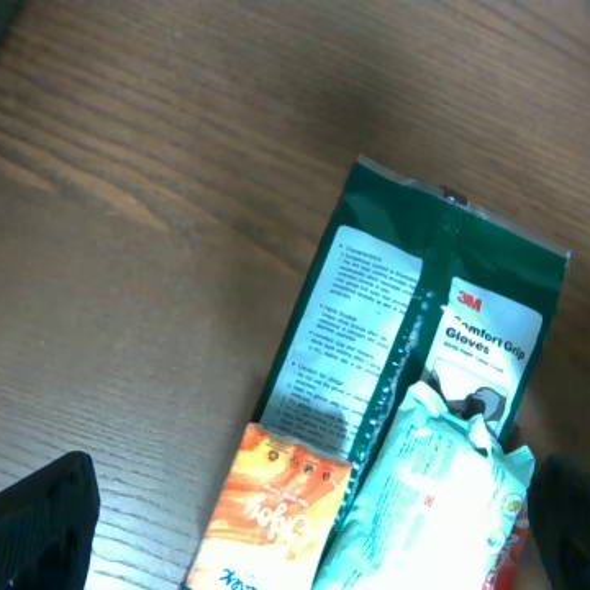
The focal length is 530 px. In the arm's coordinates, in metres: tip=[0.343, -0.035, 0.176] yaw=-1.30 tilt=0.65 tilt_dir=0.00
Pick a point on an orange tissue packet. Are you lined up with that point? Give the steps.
Orange tissue packet: at (282, 494)
Where the gripper would land, going straight down: (237, 419)
Offset right in the image: about 0.019 m
Offset up in the image: about -0.030 m
Image right, in the arm's axes = (cos(yaw), sin(yaw)) = (cos(-1.30), sin(-1.30)) = (0.267, -0.964)
Image up, in the arm's axes = (-sin(yaw), cos(yaw)) = (0.964, 0.267)
Move = offset right * image right + offset up * image up = 0.019 * (0.267, -0.964) + (-0.030) * (0.964, 0.267) = (-0.024, -0.026) m
Target = tip + move = (0.343, -0.035) + (-0.024, -0.026) = (0.319, -0.061) m
Length of the move = sqrt((-0.024)^2 + (-0.026)^2) = 0.035 m
Lined up (within 0.02 m)? 0.035 >= 0.02, so no
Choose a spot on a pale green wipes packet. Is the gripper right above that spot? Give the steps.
Pale green wipes packet: at (440, 502)
Where the gripper would land, going straight down: (237, 419)
Offset right in the image: about 0.092 m
Offset up in the image: about -0.037 m
Image right, in the arm's axes = (cos(yaw), sin(yaw)) = (cos(-1.30), sin(-1.30)) = (0.267, -0.964)
Image up, in the arm's axes = (-sin(yaw), cos(yaw)) = (0.964, 0.267)
Move = offset right * image right + offset up * image up = 0.092 * (0.267, -0.964) + (-0.037) * (0.964, 0.267) = (-0.011, -0.099) m
Target = tip + move = (0.343, -0.035) + (-0.011, -0.099) = (0.332, -0.134) m
Length of the move = sqrt((-0.011)^2 + (-0.099)^2) = 0.100 m
Lined up (within 0.02 m)? 0.100 >= 0.02, so no
